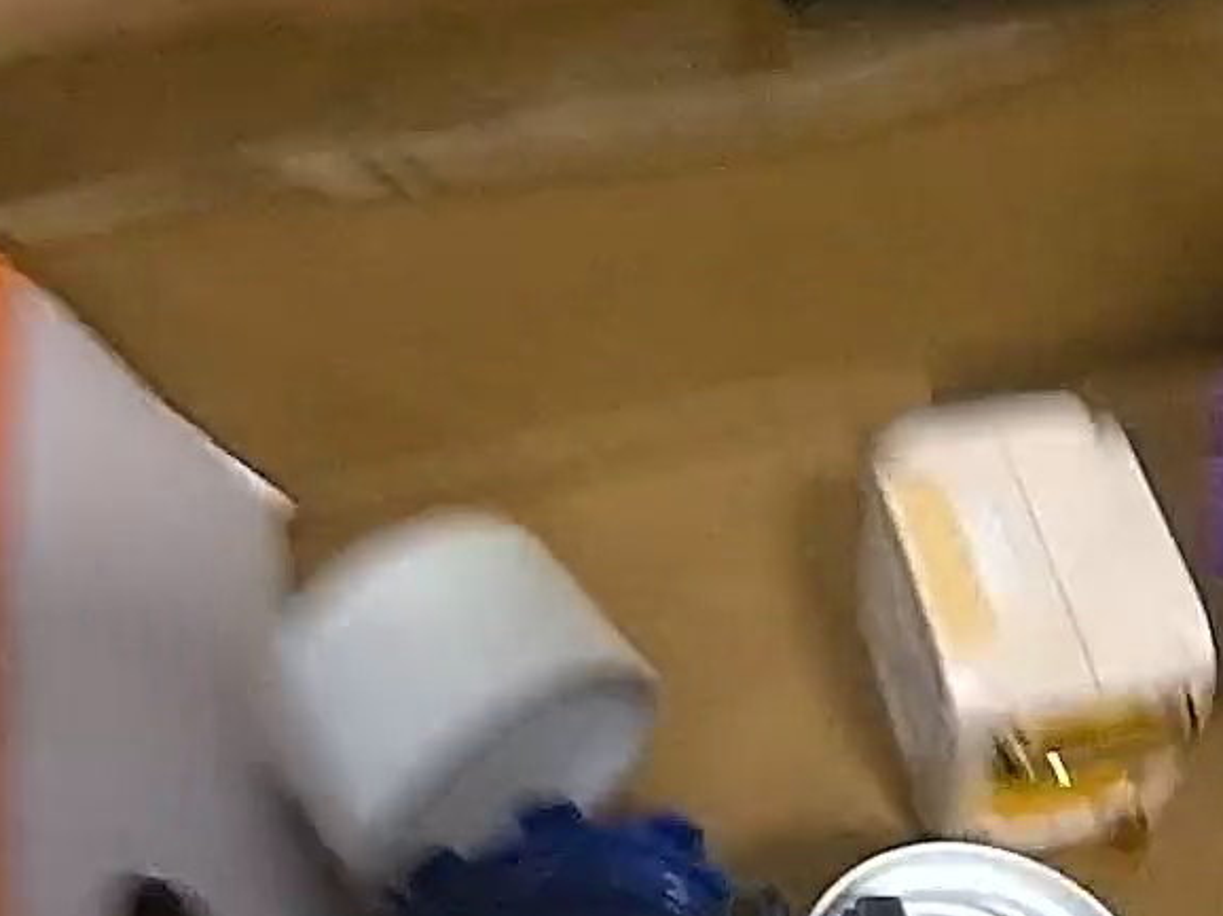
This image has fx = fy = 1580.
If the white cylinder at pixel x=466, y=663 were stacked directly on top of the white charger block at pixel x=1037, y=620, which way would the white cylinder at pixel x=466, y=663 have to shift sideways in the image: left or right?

Right

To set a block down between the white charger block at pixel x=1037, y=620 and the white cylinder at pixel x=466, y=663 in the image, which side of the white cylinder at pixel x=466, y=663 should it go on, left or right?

Right

